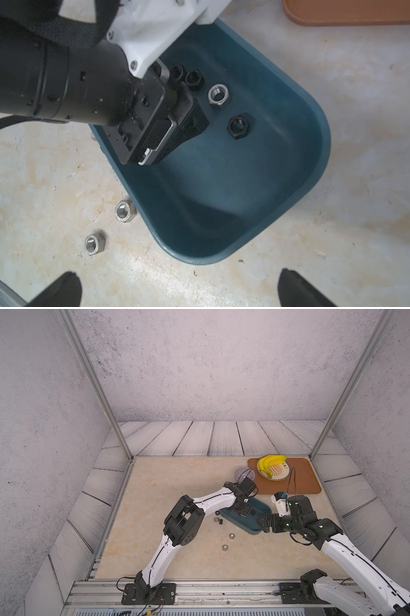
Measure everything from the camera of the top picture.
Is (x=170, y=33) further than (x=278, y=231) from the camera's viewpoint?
No

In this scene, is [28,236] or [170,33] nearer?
[170,33]

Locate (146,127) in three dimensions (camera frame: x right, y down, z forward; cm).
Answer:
(-4.0, -1.6, 13.8)

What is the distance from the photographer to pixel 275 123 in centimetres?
22.8

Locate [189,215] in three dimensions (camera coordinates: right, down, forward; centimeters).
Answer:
(-1.8, 6.6, 23.4)

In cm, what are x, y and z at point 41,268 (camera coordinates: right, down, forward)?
(-24.7, 16.2, 28.4)

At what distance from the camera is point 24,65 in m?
0.086

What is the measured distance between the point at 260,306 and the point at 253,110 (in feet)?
0.597

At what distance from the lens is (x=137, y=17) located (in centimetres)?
12.8

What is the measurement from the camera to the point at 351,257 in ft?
0.636

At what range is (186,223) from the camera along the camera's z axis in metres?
0.229

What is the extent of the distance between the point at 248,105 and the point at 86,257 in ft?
0.913

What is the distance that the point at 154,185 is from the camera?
8.99 inches

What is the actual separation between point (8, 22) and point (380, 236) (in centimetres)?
27.7

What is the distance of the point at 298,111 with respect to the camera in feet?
0.594

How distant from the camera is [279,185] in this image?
0.708 feet

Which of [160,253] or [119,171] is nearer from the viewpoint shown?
[119,171]

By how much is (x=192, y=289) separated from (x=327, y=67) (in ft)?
0.831

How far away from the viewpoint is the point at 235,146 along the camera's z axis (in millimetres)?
235

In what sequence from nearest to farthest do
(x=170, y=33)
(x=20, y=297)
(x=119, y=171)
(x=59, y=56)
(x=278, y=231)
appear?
(x=59, y=56) < (x=170, y=33) < (x=119, y=171) < (x=278, y=231) < (x=20, y=297)

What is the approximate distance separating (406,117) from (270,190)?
0.412 ft

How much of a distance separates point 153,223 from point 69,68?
13.0cm

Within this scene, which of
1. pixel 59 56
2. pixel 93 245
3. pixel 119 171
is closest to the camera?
pixel 59 56
